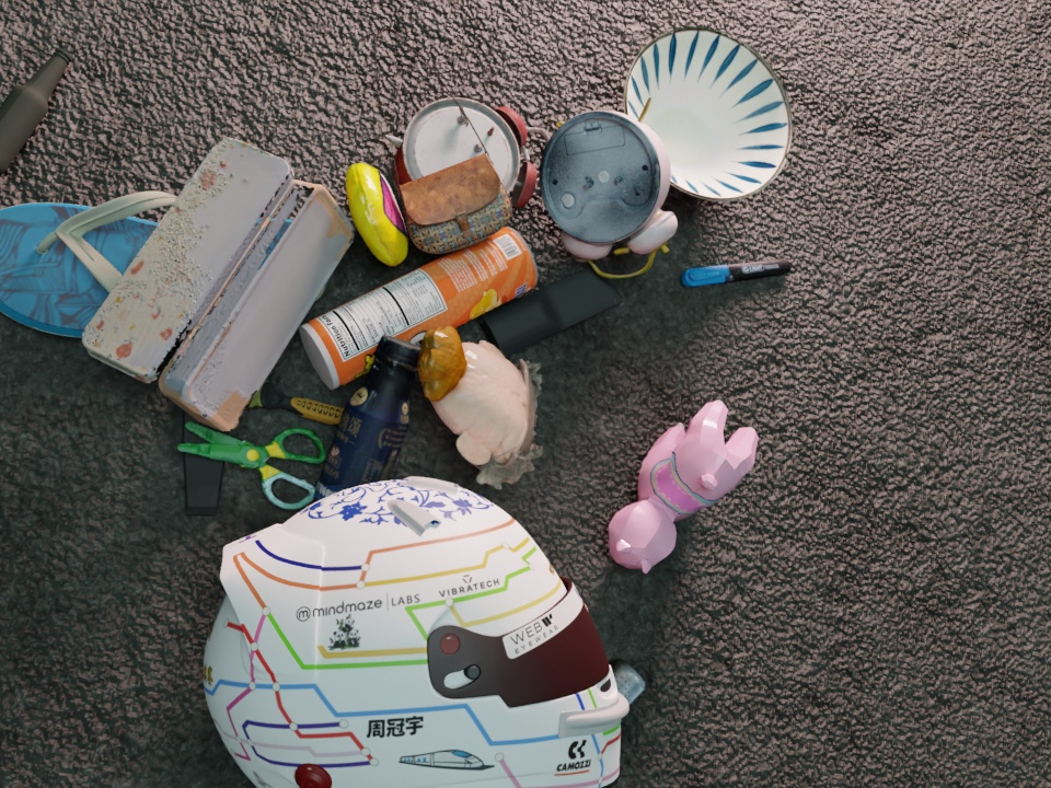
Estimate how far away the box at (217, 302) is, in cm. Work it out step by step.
Edge pixels: (282, 158), (140, 380)
Physical span across the view ≈ 21.7 cm
Span in pixels = √((282 - 140)² + (380 - 158)²) = 264 px
Focal length ≈ 1000 px
Distance = focal length × physical span / span in pixels = 1000 × 21.7 / 264 = 82.2 cm
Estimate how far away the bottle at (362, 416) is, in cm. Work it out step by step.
Edge pixels: (392, 336), (335, 492)
Physical span across the view ≈ 13.9 cm
Span in pixels = √((392 - 335)² + (492 - 336)²) = 166 px
Distance = focal length × physical span / span in pixels = 1000 × 13.9 / 166 = 83.7 cm
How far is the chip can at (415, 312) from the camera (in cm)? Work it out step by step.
Edge pixels: (310, 361), (529, 252)
Physical span across the view ≈ 21.7 cm
Span in pixels = √((529 - 310)² + (361 - 252)²) = 245 px
Distance = focal length × physical span / span in pixels = 1000 × 21.7 / 245 = 88.6 cm
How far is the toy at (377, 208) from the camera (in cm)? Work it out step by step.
Edge pixels: (354, 163), (397, 265)
Physical span across the view ≈ 9.7 cm
Span in pixels = √((397 - 354)² + (265 - 163)²) = 111 px
Distance = focal length × physical span / span in pixels = 1000 × 9.7 / 111 = 87.4 cm
